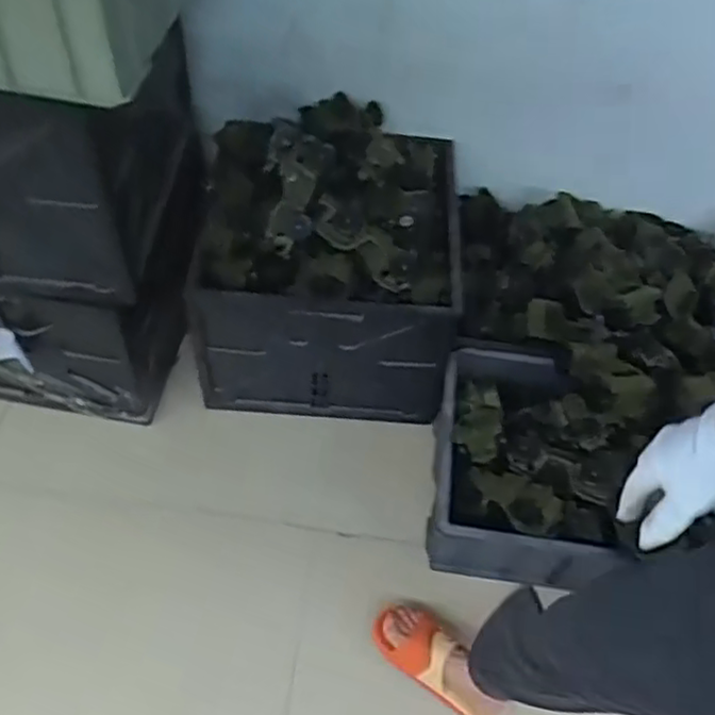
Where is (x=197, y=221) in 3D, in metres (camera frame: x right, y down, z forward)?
(-0.268, -0.227, 1.221)

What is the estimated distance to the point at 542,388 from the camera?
121.7 cm

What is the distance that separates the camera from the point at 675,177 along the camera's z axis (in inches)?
54.52

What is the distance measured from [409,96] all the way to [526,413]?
0.594m

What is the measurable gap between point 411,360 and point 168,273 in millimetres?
448

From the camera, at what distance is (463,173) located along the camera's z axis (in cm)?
150.9

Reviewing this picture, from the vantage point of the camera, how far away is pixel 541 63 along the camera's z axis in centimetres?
109.3

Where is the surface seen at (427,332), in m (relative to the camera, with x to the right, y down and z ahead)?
(0.109, -0.039, 1.138)

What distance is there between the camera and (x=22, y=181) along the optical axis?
89.5 cm

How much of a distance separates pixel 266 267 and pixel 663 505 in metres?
0.780

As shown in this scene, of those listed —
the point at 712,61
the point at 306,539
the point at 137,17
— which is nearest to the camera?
the point at 137,17

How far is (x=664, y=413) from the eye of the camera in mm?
1089

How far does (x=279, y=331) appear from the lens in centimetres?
115.7

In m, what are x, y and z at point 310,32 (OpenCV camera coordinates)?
(-0.077, -0.530, 1.190)

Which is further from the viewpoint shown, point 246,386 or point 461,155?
point 461,155

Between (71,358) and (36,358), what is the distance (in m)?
0.059

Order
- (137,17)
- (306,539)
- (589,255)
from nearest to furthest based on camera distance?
(137,17)
(306,539)
(589,255)

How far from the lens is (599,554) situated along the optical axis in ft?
3.496

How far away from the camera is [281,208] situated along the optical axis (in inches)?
42.30

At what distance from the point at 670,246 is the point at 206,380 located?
0.868m

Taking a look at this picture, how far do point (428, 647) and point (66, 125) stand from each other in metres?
0.850

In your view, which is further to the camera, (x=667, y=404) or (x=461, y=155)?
(x=461, y=155)

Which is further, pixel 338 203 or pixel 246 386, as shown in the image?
pixel 246 386
